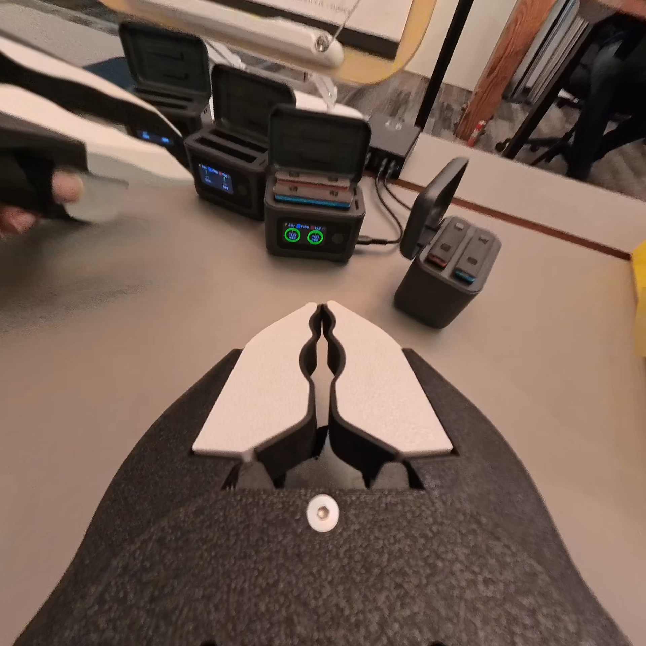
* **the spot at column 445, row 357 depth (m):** 0.202
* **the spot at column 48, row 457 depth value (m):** 0.136
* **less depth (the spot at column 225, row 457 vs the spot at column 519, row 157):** spot at column 225, row 457
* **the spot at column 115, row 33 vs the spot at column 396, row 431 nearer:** spot at column 396, row 431
